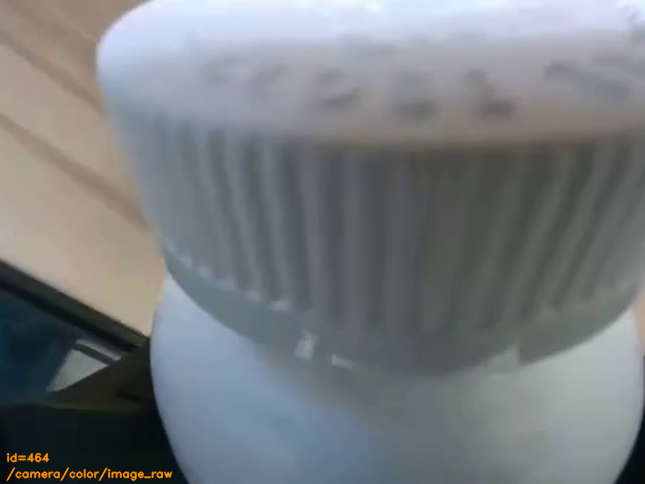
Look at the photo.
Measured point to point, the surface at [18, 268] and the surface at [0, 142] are four centimetres apart.
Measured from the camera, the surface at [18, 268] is twelve centimetres away.
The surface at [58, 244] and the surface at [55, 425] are nine centimetres apart.
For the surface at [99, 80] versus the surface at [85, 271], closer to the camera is the surface at [99, 80].
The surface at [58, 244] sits eleven centimetres from the camera.
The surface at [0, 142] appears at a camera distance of ten centimetres.
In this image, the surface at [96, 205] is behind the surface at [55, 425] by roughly six centimetres.
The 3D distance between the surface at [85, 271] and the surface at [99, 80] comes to six centimetres.
